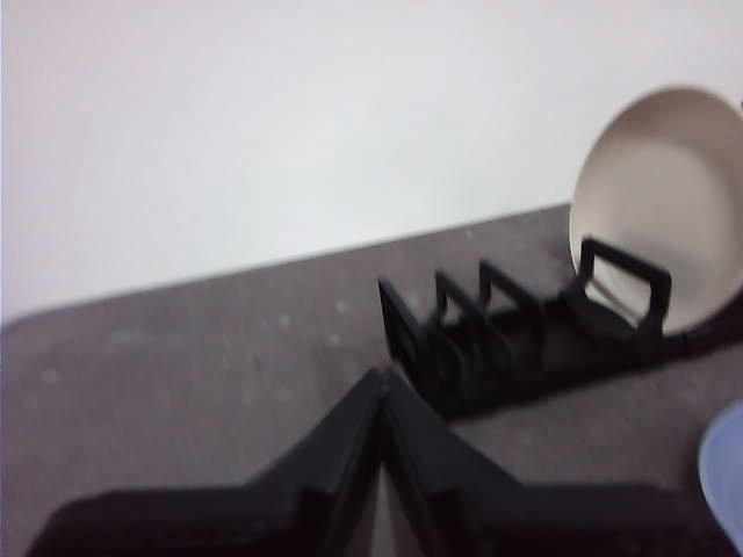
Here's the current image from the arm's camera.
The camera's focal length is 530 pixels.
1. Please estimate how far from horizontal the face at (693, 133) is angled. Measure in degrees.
81°
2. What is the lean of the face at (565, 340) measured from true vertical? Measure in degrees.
89°
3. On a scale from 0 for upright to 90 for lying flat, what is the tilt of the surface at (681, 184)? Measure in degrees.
16°
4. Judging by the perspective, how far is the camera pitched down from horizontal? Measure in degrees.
23°
